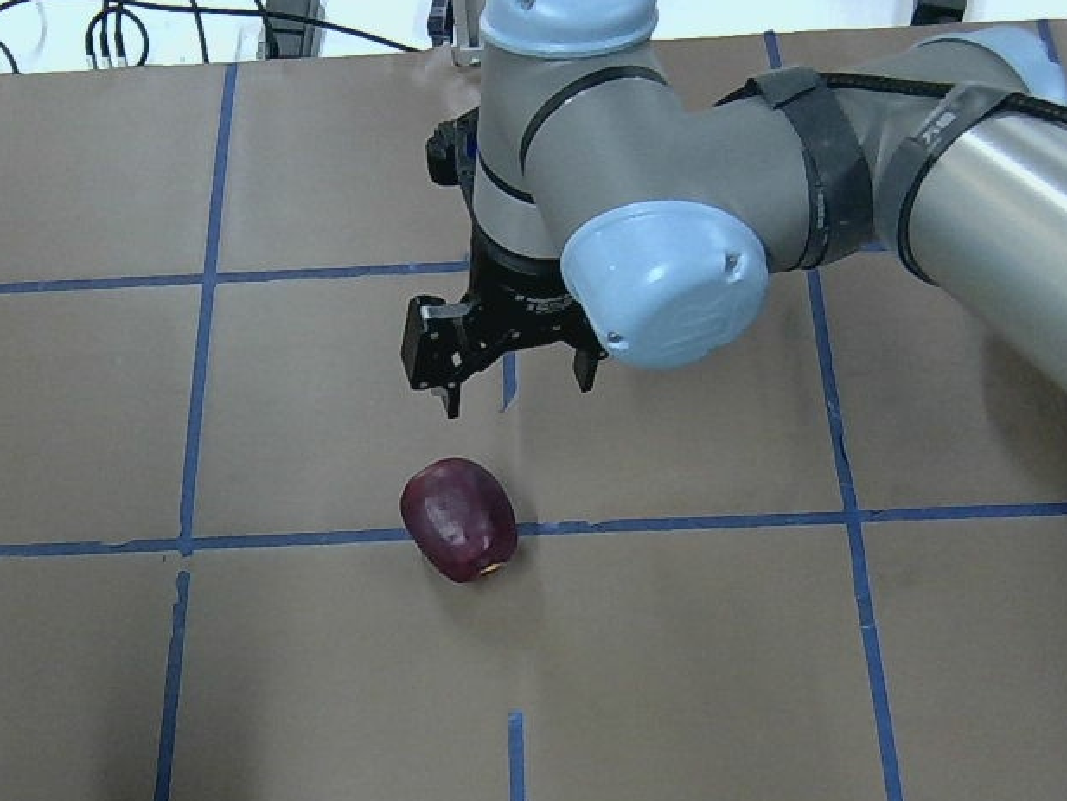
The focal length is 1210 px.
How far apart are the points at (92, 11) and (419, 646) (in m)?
0.777
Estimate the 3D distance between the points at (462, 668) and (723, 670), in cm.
18.0
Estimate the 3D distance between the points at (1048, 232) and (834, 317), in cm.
54.0
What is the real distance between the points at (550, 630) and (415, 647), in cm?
9.6
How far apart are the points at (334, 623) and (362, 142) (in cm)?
44.3
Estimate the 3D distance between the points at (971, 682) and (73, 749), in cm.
61.7
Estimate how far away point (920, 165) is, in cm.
47.3
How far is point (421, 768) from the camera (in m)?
0.811
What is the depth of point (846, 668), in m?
0.828
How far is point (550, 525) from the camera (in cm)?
88.4
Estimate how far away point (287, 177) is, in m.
1.035
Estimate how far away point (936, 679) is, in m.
0.826
